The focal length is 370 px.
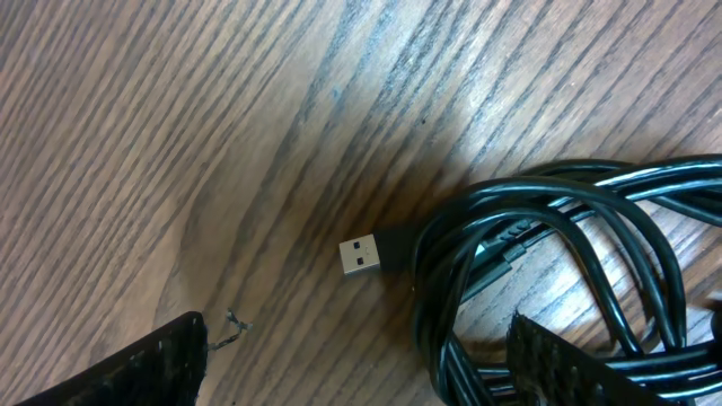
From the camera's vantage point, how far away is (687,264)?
0.126 m

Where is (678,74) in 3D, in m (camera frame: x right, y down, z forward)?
(0.100, -0.041, 0.114)

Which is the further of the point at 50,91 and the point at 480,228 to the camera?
the point at 50,91

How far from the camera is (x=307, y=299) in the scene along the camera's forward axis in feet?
0.459

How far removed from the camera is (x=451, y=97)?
0.397 feet

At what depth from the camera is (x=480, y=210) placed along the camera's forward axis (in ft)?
0.370

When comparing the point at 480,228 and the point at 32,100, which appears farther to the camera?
the point at 32,100

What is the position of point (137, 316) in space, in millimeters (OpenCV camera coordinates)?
(-92, 46, 148)

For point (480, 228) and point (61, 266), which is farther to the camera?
point (61, 266)

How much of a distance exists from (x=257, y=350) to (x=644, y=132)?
0.523ft

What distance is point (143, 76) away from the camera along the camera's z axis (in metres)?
0.128

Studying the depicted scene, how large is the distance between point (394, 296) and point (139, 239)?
100 millimetres

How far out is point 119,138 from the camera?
133mm

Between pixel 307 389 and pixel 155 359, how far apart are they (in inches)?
3.56

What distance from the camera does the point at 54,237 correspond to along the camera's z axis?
0.144 metres

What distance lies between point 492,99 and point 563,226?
4.7 cm

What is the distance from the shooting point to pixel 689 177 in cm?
10.9
